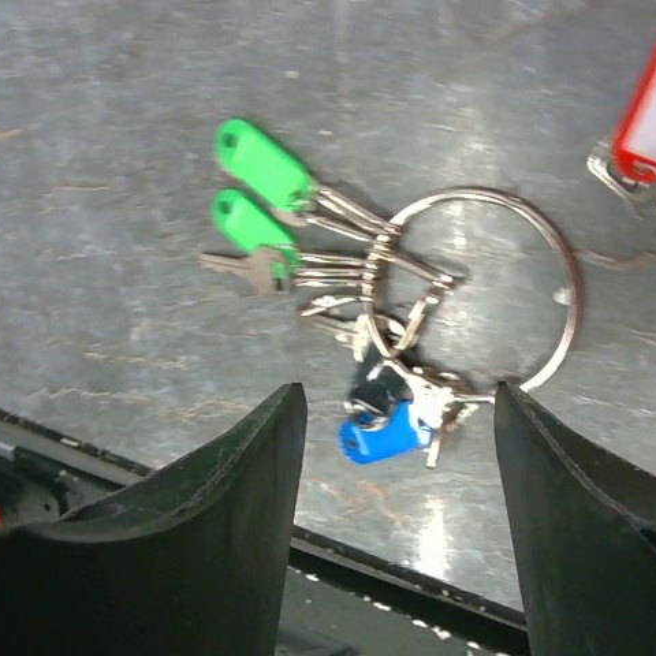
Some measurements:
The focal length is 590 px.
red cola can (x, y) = not in this picture
